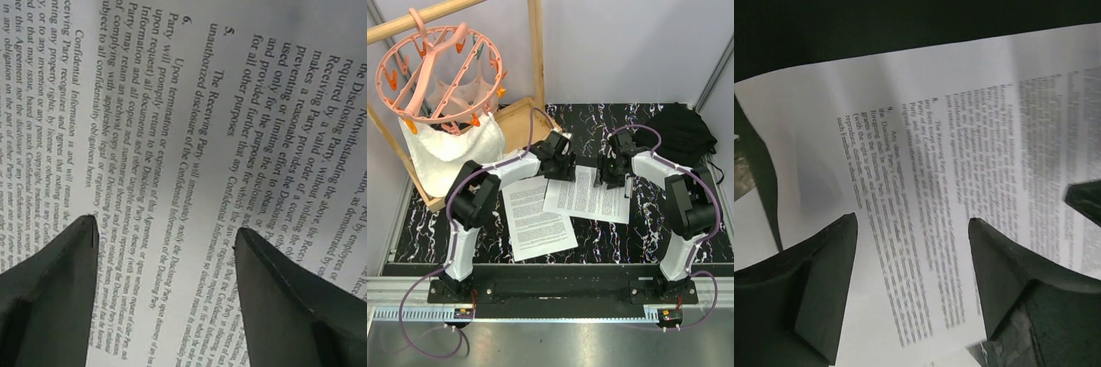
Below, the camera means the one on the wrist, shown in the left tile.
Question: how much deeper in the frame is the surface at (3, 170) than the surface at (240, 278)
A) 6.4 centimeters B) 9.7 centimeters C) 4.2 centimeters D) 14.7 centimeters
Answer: C)

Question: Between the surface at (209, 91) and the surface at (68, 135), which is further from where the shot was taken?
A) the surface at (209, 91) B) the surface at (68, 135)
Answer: B)

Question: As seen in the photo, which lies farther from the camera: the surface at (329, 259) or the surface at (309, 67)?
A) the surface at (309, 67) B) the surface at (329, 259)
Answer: B)

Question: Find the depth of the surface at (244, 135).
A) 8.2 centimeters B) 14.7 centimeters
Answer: B)

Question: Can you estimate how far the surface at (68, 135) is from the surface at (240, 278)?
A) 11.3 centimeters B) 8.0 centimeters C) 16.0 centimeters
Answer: B)

